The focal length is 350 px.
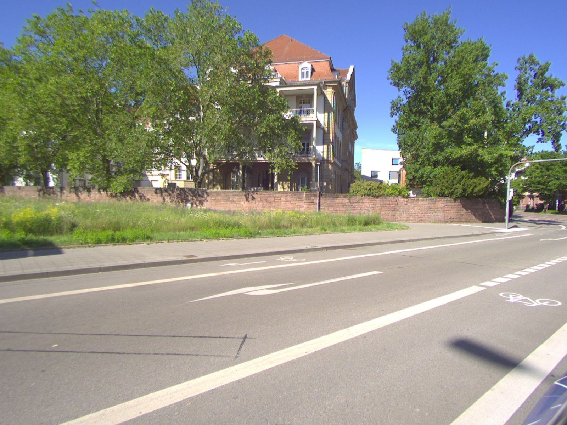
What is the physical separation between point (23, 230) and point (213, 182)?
35471mm

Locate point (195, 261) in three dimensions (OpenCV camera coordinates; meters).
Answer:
(-2.38, 1.29, 9.52)

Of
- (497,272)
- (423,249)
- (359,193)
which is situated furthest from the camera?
(359,193)

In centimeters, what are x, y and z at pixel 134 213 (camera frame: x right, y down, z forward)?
(-703, 5, 1666)

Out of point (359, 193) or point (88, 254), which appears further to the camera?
point (359, 193)

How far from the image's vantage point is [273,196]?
100ft

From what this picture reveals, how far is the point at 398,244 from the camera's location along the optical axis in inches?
576

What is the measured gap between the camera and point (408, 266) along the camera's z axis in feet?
30.0

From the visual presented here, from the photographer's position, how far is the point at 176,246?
1115cm

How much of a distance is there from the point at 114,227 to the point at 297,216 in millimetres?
9740

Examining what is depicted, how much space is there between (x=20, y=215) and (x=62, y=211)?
3.29 m

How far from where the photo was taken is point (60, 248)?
9.90m

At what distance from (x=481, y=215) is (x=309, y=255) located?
29345 millimetres

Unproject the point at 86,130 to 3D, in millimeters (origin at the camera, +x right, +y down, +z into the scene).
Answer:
(-20172, -8129, 35979)

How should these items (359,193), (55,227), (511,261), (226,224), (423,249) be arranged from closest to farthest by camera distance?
(511,261), (55,227), (423,249), (226,224), (359,193)

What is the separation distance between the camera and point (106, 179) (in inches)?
1403

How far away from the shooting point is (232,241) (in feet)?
42.0

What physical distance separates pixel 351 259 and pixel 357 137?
7134 cm

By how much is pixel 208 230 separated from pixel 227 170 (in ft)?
108

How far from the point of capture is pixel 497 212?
35.9 meters

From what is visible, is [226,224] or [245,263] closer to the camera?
[245,263]

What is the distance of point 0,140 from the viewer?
3505cm

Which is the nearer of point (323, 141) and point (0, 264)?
point (0, 264)
